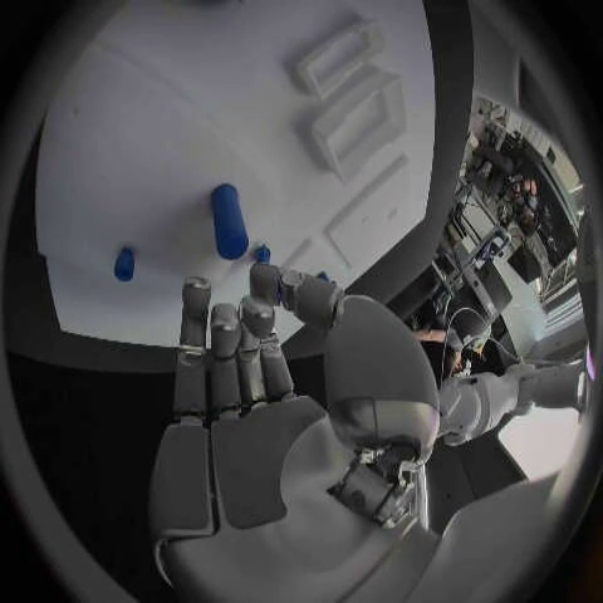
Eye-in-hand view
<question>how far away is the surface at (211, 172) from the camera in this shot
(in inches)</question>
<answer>About 3.1 in from the camera.</answer>
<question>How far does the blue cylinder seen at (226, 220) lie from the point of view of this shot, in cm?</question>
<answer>Its depth is about 7.4 cm.</answer>
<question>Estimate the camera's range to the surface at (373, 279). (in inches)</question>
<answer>14.6 in from the camera.</answer>
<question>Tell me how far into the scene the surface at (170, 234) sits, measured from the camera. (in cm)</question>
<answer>It's 9.0 cm away.</answer>
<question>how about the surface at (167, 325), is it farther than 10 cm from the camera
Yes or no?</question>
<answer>Yes.</answer>
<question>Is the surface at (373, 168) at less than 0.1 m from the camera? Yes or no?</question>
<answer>No.</answer>
